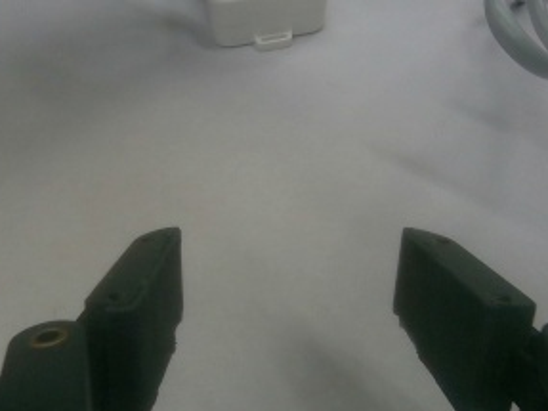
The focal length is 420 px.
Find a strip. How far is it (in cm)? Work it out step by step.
Position in the image: (264, 21)
Edges: (209, 23), (323, 23)
Apparent size = 323 - 209 = 114 px
Real size ≈ 6.8 cm
Distance from the camera = focal length * real size / apparent size = 420 * 6.8 / 114 = 25.1 cm
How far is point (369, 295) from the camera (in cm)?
14.9
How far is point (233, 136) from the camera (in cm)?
20.4
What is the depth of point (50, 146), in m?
0.211
